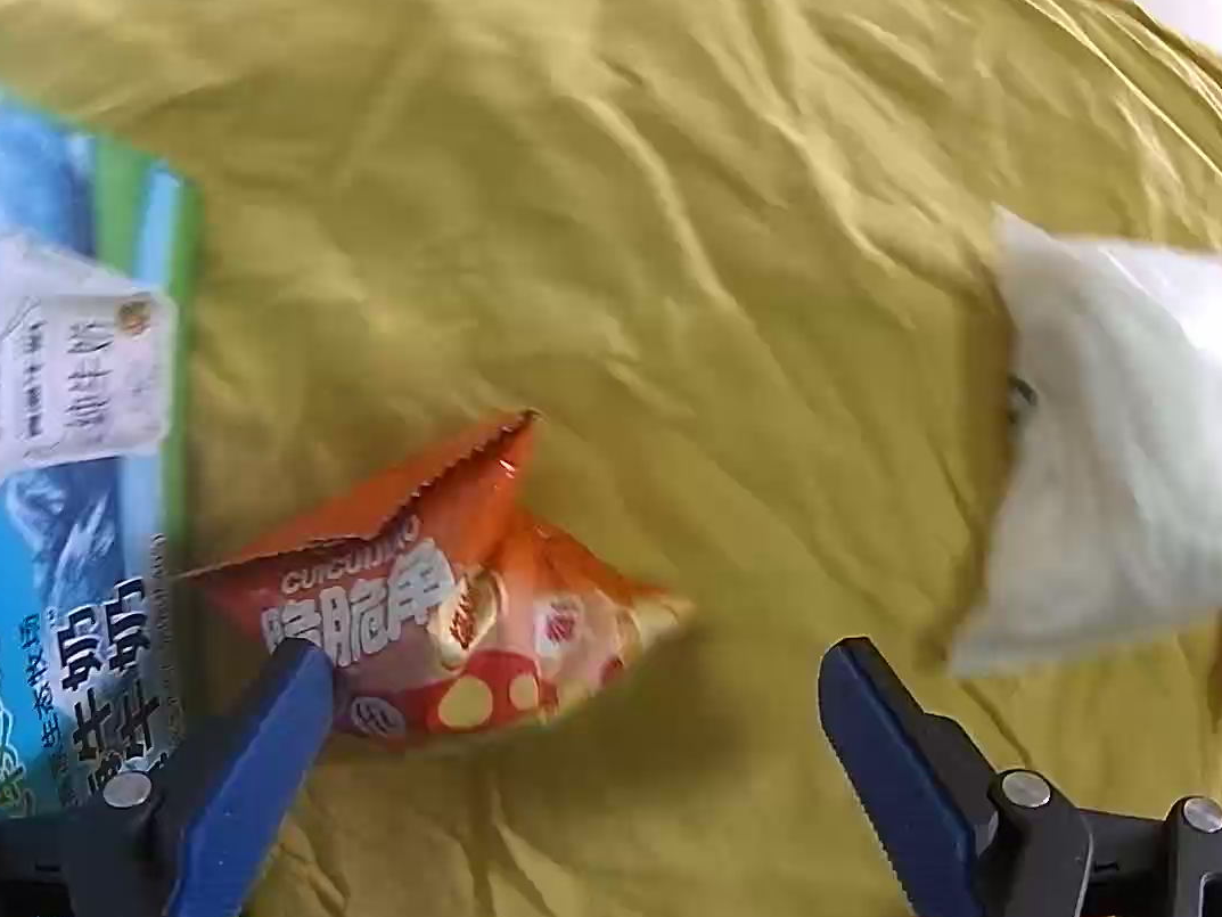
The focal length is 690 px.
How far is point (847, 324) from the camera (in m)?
0.140
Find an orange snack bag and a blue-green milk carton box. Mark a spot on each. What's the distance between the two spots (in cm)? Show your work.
Orange snack bag: pixel (458, 614), depth ≈ 10.8 cm
Blue-green milk carton box: pixel (47, 655), depth ≈ 9.1 cm
Gap in the image plane ≈ 7.6 cm
Depth gap = 10.8 − 9.1 = 1.7 cm
Distance = √(gap in the image plane² + depth gap²) = √(7.6² + 1.7²) = 7.8 cm
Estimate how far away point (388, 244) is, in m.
0.134
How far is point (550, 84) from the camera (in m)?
0.128
